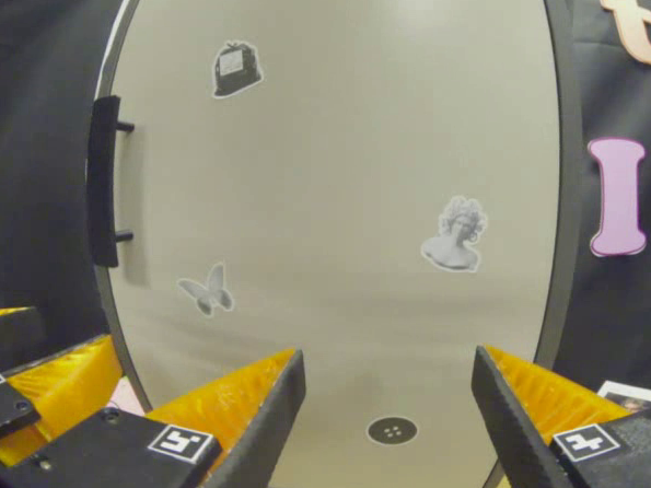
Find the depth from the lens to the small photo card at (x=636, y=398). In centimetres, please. 43.8 centimetres.
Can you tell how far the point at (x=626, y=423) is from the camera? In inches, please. 2.2 inches.
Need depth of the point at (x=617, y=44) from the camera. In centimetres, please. 60.9 centimetres.
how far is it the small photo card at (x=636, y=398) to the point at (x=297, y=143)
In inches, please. 32.0 inches.
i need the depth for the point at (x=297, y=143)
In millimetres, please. 214 millimetres.
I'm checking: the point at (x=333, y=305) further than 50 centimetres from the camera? No.
